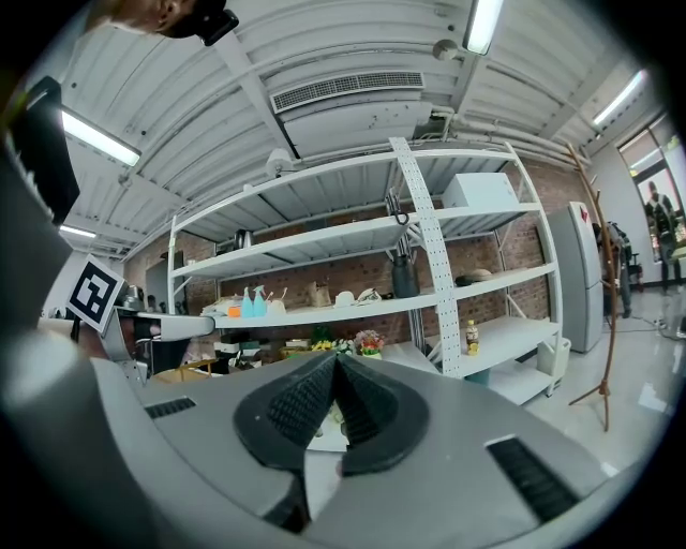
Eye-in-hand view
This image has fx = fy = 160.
### distance camera the spot at pixel (420, 286)
Report lengths in centimetres. A rough figure will do. Spell it out.
one hundred thirty-three centimetres

### distance camera the spot at pixel (399, 351)
Report lengths in centimetres. A rough figure will do. Spell it out.
one hundred ten centimetres

### distance camera the spot at pixel (297, 277)
Report lengths in centimetres. A rough figure will do. Spell it out.
one hundred fifty-one centimetres

### distance camera the spot at pixel (257, 158)
Report lengths in centimetres. A rough figure will do. Spell it out.
one hundred sixty-four centimetres

### distance camera the spot at pixel (330, 123)
Report lengths in centimetres. A rough figure will do. Spell it out.
one hundred twelve centimetres

### distance camera the spot at pixel (346, 197)
Report lengths in centimetres. A rough figure will do. Spell it out.
one hundred twenty-six centimetres

### From this vantage point, how far off is the spot at pixel (311, 308) in centimetres? A rough figure will do. Spell it out.
one hundred eight centimetres

### Give the 3D distance separating the spot at pixel (346, 197) and the spot at pixel (330, 123). Report lengths in centimetres. A rough figure will do. Spell it out.
seventy-two centimetres

